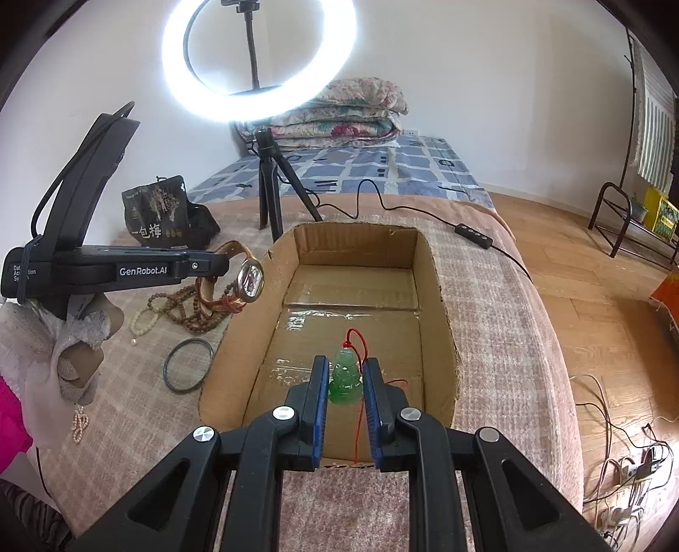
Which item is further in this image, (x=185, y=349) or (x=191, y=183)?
(x=191, y=183)

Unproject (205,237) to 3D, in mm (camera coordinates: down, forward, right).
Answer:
(-109, 434, -255)

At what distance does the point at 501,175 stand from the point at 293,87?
1604 millimetres

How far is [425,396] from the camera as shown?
205mm

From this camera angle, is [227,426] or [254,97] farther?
[254,97]

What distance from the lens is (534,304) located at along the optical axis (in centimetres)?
28.1

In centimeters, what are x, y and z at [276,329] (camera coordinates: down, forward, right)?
(3.7, 27.6, -7.0)

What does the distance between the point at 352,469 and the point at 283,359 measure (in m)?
0.124

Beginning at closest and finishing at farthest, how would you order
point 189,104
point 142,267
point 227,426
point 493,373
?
point 142,267, point 227,426, point 493,373, point 189,104

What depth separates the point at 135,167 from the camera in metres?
0.552

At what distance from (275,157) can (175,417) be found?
13.96 inches

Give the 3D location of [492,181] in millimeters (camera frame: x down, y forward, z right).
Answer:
(-731, 1361, 966)

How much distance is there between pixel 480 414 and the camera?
0.631 ft

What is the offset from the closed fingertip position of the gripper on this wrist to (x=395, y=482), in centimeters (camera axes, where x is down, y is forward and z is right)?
(10.7, 3.1, 4.0)

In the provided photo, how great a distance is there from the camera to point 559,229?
1.067 metres

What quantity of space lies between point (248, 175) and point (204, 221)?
48.6cm

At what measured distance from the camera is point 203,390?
0.522 ft

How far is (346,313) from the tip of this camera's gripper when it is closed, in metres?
0.157

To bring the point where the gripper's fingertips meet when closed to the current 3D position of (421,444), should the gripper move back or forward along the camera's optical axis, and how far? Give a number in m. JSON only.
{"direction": "back", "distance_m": 0.068}

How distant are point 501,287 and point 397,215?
237mm

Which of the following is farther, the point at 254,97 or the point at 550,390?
the point at 254,97

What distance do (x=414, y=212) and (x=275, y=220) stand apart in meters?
0.262

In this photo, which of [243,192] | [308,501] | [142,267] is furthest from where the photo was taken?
[243,192]

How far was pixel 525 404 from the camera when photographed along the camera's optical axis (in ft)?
0.615

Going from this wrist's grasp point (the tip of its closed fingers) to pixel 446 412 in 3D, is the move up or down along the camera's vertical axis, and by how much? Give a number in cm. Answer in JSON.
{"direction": "down", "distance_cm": 4.0}

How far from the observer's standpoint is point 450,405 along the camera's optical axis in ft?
0.487

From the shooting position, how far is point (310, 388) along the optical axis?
0.089 meters
